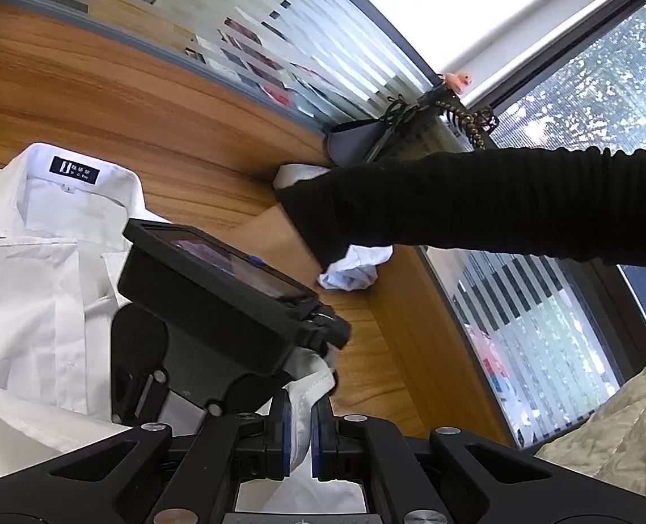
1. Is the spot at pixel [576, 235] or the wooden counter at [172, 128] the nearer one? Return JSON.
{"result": "spot at pixel [576, 235]"}
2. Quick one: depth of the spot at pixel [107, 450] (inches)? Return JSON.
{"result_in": 2.7}
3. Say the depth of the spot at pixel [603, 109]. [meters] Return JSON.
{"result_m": 1.378}
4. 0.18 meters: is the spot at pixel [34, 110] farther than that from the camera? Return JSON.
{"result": true}
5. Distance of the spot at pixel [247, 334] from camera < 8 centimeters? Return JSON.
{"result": false}
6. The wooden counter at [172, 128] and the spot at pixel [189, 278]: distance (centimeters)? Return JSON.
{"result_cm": 44.1}
